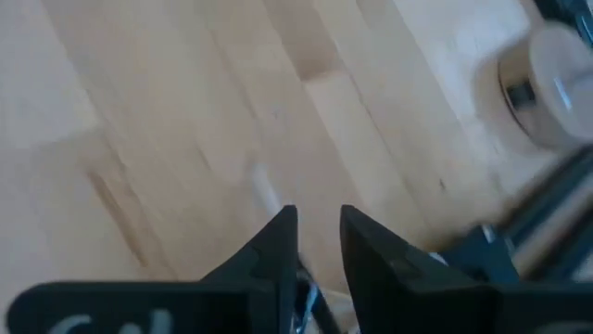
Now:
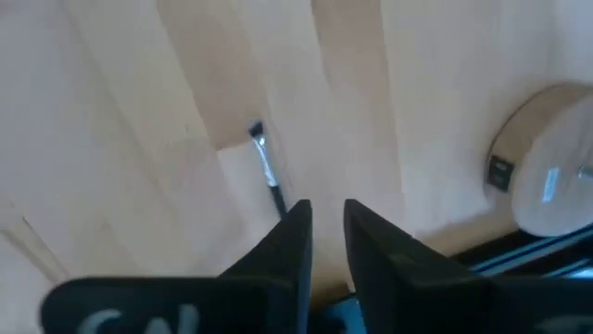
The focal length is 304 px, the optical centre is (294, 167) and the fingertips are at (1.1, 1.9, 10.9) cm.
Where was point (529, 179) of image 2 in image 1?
[546, 87]
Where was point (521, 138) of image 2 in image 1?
[520, 56]
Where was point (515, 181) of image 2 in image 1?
[538, 89]
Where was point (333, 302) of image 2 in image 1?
[454, 249]
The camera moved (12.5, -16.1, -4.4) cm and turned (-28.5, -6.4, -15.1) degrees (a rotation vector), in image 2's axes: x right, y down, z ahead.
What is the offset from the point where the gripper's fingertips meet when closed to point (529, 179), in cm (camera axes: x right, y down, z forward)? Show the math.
Match in image 1: (546, 87)
Lens distortion: small
With the camera's turn undone = (546, 87) rotated by (28.5, 6.4, 15.1) degrees = (732, -25)
Disparity in y = -25 - 179 = -204 px
Pixels from centre = -25 - 167 = -192 px
Depth = (focal length * move down - pixels from centre * move ahead) / disparity = (304 * (-16.1) - (-192) * (-4.4)) / (-204) = (-4894.4 - 844.8) / (-204) = -5739.2 / (-204) = 28.1 cm
Right of the camera ≈ 22.1 cm
Down from the camera ≈ 1.1 cm
Offset = (right, down, depth) - fingertips = (22.1, 1.1, 28.1) - (1.1, 1.9, 10.9) = (21.0, -0.8, 17.2) cm
Is that point where the fingertips would close? no
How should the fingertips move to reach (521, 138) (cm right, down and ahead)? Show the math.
Match in image 1: (520, 56)
Lens distortion: small
With the camera's turn undone = (520, 56) rotated by (28.5, 6.4, 15.1) degrees = (735, -89)
Disparity in y = -89 - 138 = -227 px
Pixels from centre = -89 - 167 = -256 px
Depth = (focal length * move down - pixels from centre * move ahead) / disparity = (304 * (-16.1) - (-256) * (-4.4)) / (-227) = (-4894.4 - 1126.4) / (-227) = -6020.8 / (-227) = 26.5 cm
Right of the camera ≈ 20.1 cm
Down from the camera ≈ -2.6 cm
Offset = (right, down, depth) - fingertips = (20.1, -2.6, 26.5) - (1.1, 1.9, 10.9) = (19.0, -4.5, 15.6) cm
Is that point where the fingertips would close? no
